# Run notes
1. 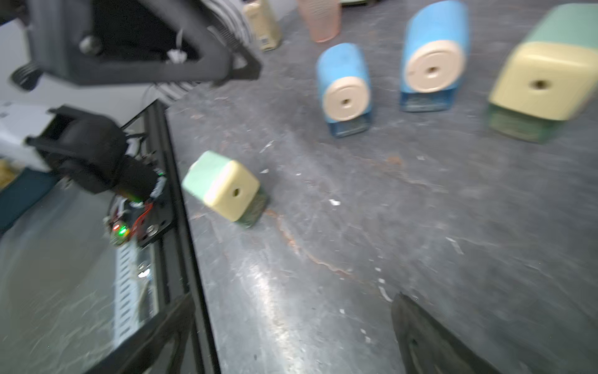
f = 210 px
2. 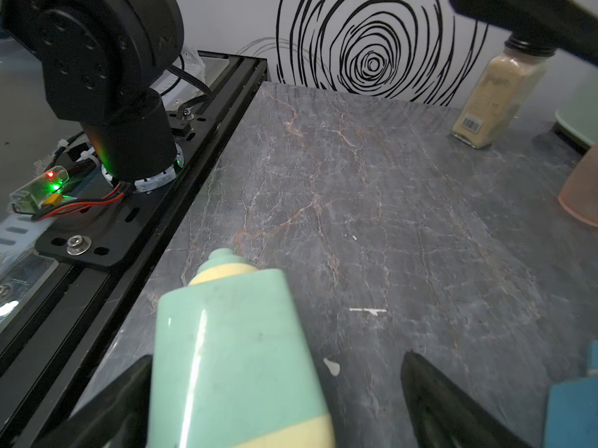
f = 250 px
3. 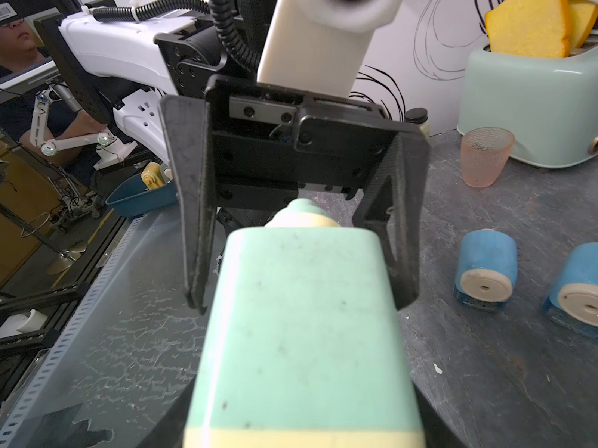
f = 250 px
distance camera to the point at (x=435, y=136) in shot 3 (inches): 23.6
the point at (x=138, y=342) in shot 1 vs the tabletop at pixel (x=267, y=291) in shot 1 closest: point at (x=138, y=342) in shot 1
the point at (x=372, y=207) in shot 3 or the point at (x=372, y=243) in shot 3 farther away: point at (x=372, y=207) in shot 3
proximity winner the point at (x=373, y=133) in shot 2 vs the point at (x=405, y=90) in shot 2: point at (x=373, y=133) in shot 2
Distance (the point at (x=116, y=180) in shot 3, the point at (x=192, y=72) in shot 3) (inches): 50.2
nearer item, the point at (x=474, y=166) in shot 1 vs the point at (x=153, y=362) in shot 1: point at (x=153, y=362) in shot 1
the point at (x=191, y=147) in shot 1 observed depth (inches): 16.0
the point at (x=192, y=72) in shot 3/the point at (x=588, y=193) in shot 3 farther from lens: point at (x=588, y=193) in shot 3
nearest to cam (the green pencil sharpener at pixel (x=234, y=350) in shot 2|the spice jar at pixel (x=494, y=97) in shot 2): green pencil sharpener
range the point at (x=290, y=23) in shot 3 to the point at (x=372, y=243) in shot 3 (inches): 3.5
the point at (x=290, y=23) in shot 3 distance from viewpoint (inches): 4.0
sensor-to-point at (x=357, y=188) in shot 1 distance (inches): 9.6
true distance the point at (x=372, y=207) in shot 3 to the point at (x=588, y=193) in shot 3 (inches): 18.6
